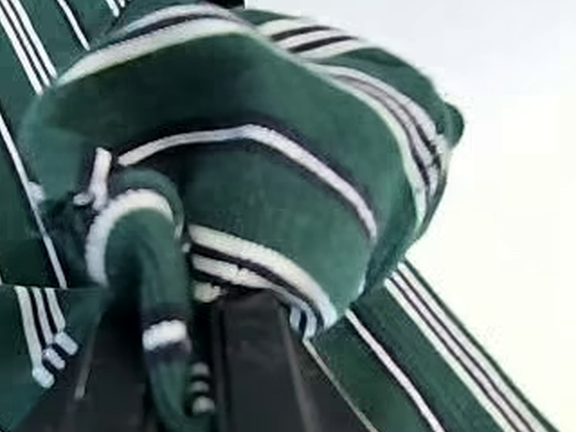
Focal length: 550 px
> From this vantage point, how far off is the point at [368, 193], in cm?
~9.4 centimeters.
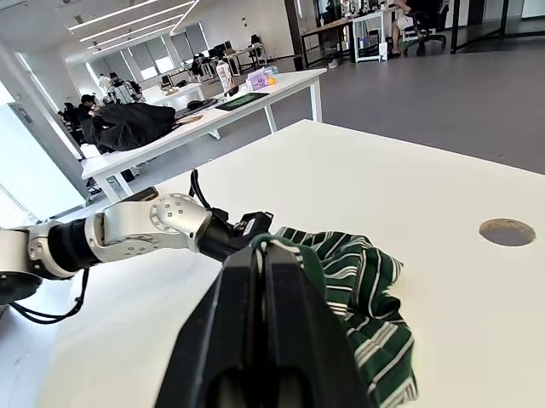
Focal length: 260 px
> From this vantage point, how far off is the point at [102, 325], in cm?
~36.6 centimeters.
